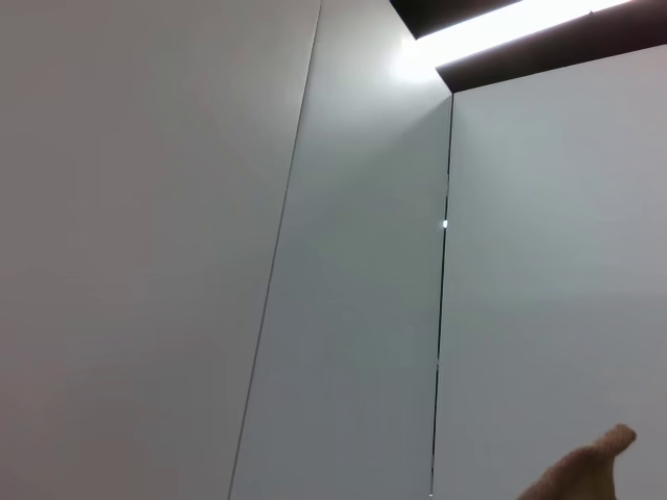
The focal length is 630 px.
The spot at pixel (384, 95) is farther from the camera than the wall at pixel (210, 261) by 39 cm.
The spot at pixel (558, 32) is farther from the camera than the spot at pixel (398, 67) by 209 cm.
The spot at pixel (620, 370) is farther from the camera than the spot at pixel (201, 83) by 25 cm.
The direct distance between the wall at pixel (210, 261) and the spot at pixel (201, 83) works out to 18 cm.
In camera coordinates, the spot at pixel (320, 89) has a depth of 83 cm.
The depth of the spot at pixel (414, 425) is 95 cm.
